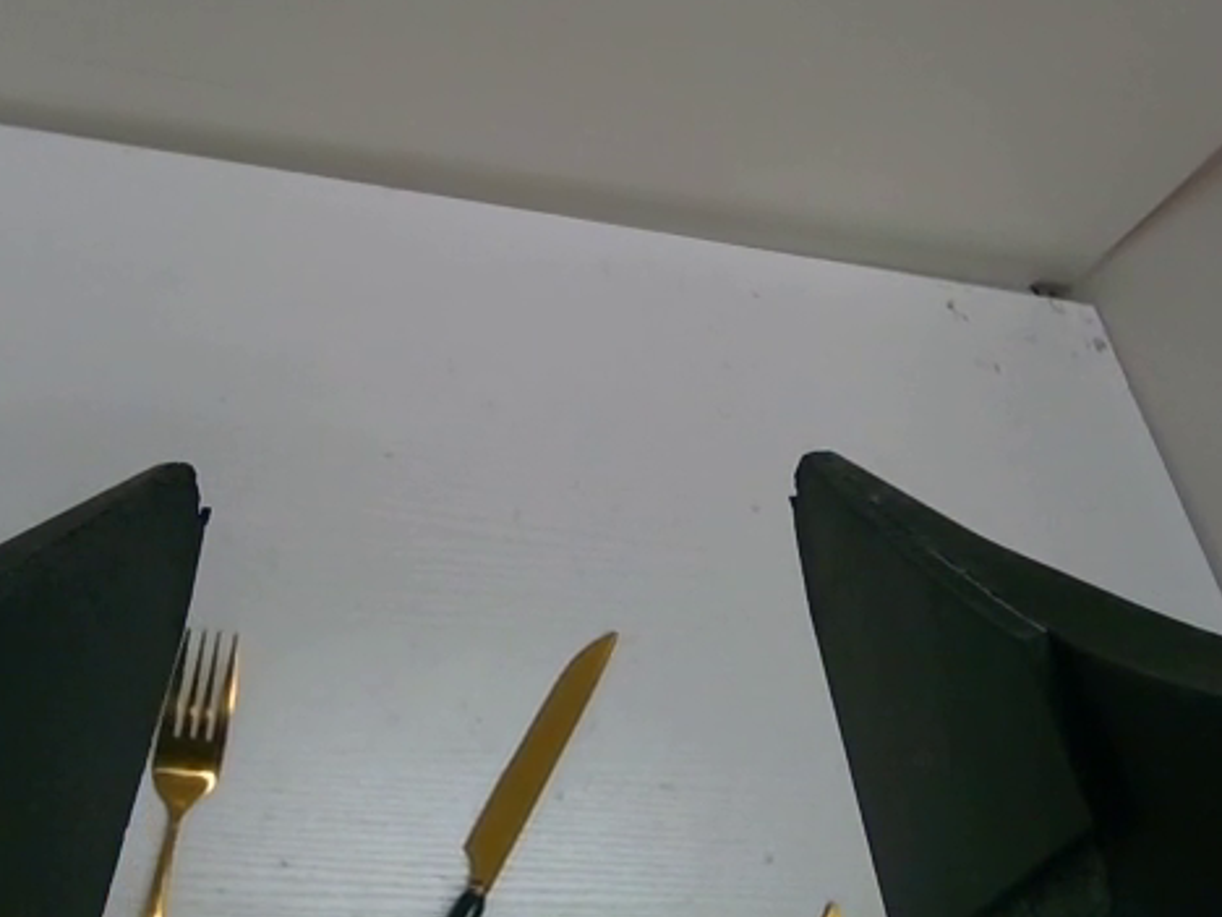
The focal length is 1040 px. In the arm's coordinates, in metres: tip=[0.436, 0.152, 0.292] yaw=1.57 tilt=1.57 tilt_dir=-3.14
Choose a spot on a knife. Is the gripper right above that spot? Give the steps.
Knife: at (507, 811)
Going straight down, the gripper lands at: (331, 894)
Offset right in the image ≈ 0.061 m
Offset up in the image ≈ 0.031 m
Image right, in the arm's axes = (cos(yaw), sin(yaw)) = (cos(1.57), sin(1.57)) = (0.001, 1.000)
Image up, in the arm's axes = (-sin(yaw), cos(yaw)) = (-1.000, 0.001)
Move = offset right × image right + offset up × image up = 0.061 × (0.001, 1.000) + 0.031 × (-1.000, 0.001) = (-0.031, 0.061) m
Target = tip + move = (0.436, 0.152) + (-0.031, 0.061) = (0.405, 0.213) m
Length of the move = √((-0.031)² + 0.061²) = 0.068 m
Lined up (within 0.02 m)? 0.068 ≥ 0.02, so no
